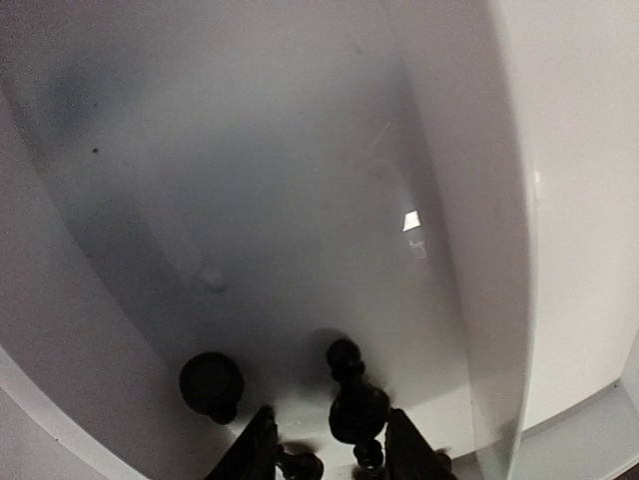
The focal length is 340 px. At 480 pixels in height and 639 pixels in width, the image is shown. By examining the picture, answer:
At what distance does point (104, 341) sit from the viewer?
6.2cm

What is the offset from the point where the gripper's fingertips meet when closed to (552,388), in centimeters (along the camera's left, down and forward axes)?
(-8.4, 0.0, 0.8)

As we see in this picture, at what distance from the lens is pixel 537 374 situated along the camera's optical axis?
0.311 feet

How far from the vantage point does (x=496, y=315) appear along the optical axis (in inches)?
3.11

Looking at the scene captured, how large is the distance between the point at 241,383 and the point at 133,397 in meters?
0.027

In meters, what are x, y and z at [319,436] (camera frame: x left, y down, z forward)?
(0.003, 0.061, 0.099)

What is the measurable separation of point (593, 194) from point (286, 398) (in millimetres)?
98

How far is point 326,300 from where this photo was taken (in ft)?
0.238

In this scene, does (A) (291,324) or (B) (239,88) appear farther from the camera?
(A) (291,324)

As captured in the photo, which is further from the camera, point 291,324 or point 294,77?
point 291,324

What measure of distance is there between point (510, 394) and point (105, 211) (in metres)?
0.130

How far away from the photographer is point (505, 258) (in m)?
0.071

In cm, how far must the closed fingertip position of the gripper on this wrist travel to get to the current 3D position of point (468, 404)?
4.6

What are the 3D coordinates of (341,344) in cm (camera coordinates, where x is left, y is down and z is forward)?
(-0.3, 2.3, 7.9)

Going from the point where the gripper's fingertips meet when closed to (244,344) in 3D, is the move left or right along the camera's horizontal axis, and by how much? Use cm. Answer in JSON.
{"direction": "left", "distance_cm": 2.1}

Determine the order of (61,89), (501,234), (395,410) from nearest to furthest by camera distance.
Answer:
(61,89) → (501,234) → (395,410)

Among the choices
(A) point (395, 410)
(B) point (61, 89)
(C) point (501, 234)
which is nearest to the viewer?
(B) point (61, 89)

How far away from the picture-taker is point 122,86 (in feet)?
0.159

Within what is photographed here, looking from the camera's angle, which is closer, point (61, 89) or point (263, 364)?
point (61, 89)

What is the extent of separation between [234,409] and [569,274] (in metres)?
0.097

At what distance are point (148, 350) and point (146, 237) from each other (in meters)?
0.032

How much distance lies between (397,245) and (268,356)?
0.042 m

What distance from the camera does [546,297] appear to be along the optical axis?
7.8cm

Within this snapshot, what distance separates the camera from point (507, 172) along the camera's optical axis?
2.41 inches

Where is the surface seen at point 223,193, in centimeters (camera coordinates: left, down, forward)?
(2.0, -1.0, 6.0)

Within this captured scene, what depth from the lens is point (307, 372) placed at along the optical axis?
0.273ft
